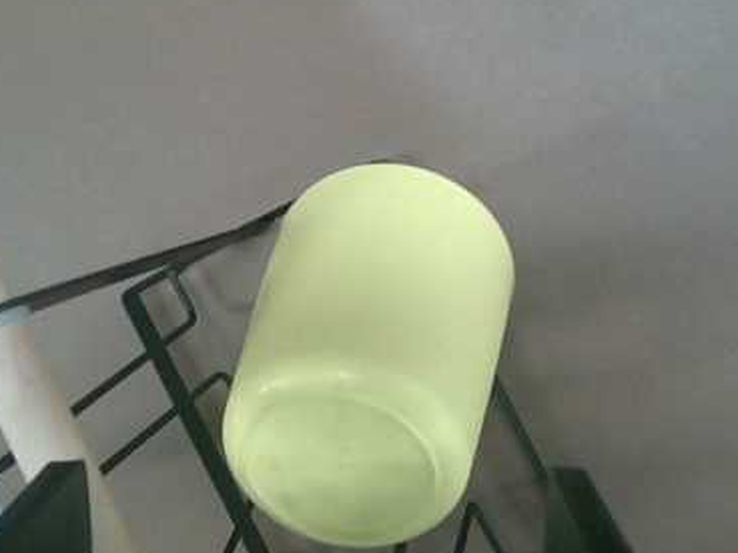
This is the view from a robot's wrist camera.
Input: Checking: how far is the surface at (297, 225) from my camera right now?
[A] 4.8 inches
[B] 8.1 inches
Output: B
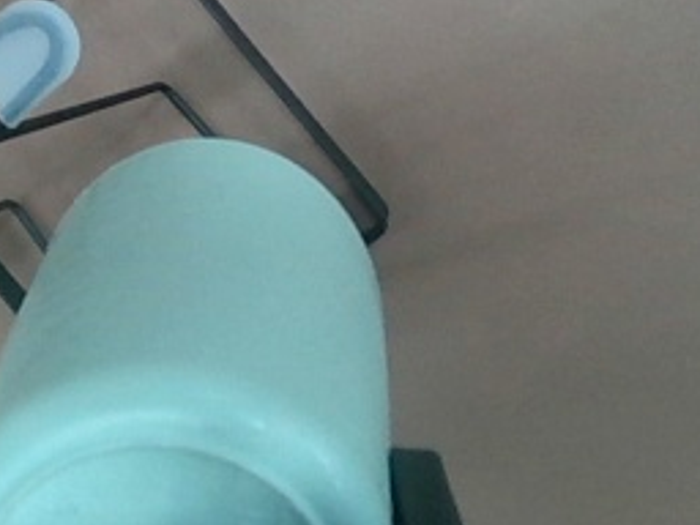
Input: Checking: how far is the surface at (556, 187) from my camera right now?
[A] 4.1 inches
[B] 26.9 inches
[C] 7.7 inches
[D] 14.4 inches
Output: D
